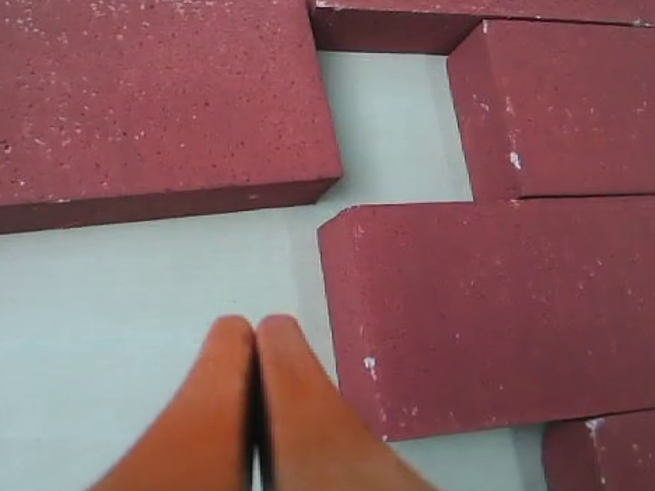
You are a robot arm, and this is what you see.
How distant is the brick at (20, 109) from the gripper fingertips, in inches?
10.4 in.
